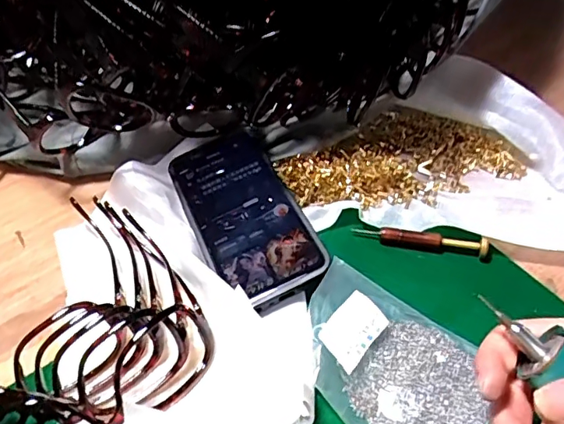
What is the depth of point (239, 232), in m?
0.391
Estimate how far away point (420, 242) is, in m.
0.389
